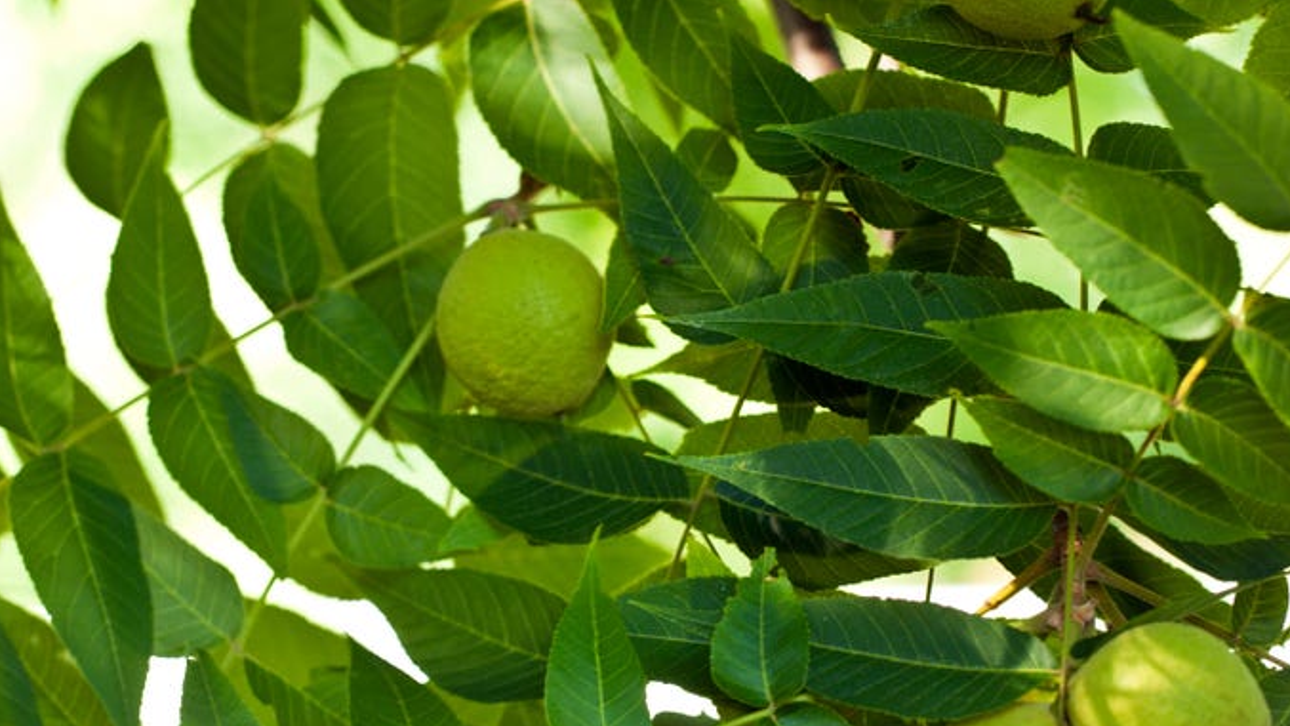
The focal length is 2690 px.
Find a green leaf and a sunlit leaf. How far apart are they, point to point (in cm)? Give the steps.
Green leaf: pixel (877, 324), depth ≈ 66.0 cm
Sunlit leaf: pixel (88, 574), depth ≈ 72.1 cm
Difference in the image plane ≈ 21.6 cm
Depth difference = 72.1 − 66.0 = 6.1 cm
Total distance = √(difference in the image plane² + depth difference²) = √(21.6² + 6.1²) = 22.4 cm
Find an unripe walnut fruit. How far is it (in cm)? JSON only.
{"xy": [1169, 713], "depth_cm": 62.4}
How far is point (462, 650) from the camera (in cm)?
70.5
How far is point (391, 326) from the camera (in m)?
0.84
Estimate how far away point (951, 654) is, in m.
0.65
